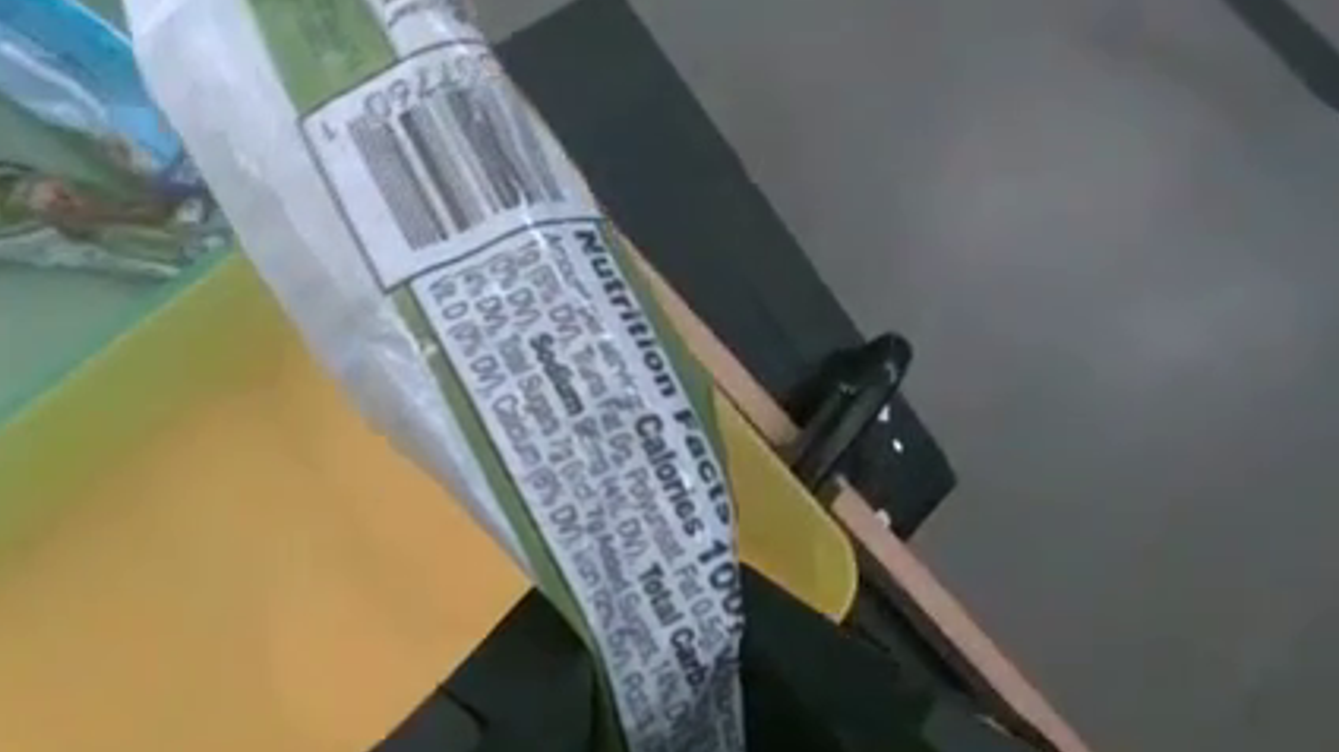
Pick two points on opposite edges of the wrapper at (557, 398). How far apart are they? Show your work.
True size ~ 2.5 cm
Endpoints: (431, 468), (672, 335)
Size in the image = sqrt((672 - 431)**2 + (468 - 335)**2) = 275 px
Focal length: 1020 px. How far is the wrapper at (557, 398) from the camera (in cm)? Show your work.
Distance = focal length * true size / size in the image = 1020 * 2.5 / 275 = 9.3 cm
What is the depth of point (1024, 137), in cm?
135.4
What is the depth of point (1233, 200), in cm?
137.8
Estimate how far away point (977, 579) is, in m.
1.256
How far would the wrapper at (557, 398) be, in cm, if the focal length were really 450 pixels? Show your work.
Distance = focal length * true size / size in the image = 450 * 2.5 / 275 = 4.1 cm
